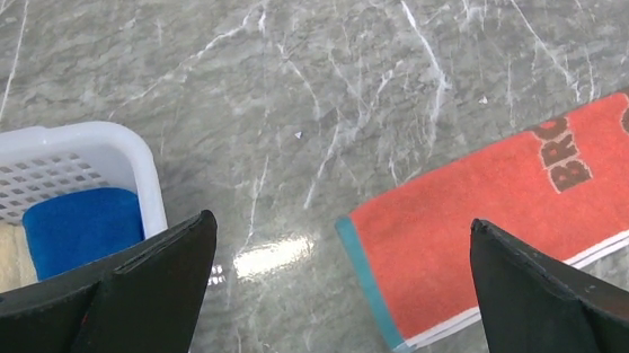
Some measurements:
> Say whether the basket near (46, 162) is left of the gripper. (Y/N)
Y
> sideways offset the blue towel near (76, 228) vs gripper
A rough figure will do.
left by 189 millimeters
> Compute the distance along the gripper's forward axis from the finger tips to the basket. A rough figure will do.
103 millimeters
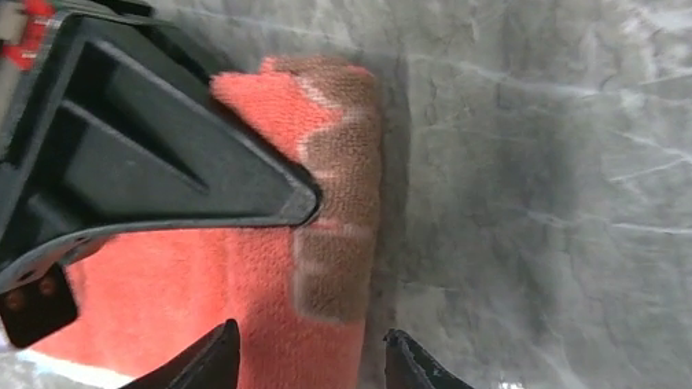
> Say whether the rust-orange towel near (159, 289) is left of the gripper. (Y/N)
Y
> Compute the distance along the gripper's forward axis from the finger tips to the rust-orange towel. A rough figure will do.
53 millimeters
